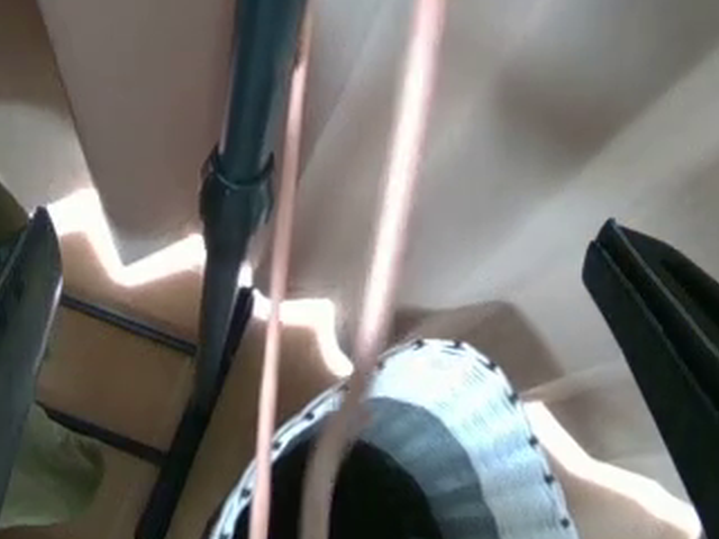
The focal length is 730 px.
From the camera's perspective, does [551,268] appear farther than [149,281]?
No

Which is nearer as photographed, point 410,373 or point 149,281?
point 410,373

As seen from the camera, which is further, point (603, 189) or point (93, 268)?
point (93, 268)

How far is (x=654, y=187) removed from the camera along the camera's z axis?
50.4cm

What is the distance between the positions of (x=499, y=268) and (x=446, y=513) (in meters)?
0.393

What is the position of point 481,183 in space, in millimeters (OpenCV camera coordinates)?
(91, -65, 569)

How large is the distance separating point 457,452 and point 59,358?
1.916 ft

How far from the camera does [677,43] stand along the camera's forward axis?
388 mm

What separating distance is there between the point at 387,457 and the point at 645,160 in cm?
59.6

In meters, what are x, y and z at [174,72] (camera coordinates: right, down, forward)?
(-0.160, -0.169, 0.615)

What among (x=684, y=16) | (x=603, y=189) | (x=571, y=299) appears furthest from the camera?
(x=571, y=299)

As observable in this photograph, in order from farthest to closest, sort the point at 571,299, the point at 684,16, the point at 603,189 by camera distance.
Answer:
the point at 571,299 → the point at 603,189 → the point at 684,16

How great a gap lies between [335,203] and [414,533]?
490mm

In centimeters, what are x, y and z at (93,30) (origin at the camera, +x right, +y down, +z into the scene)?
(-19.7, -17.7, 52.0)

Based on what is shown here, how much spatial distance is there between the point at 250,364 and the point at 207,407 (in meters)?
0.099

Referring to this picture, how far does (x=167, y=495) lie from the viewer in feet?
3.313

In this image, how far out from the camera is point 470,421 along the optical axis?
796mm

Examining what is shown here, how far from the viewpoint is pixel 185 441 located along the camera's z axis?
103.6cm

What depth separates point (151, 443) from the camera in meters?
1.029

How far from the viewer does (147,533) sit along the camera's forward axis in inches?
39.00

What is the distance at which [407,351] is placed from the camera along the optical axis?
2.341ft

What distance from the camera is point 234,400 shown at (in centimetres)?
108.4

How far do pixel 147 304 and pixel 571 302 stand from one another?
0.636m
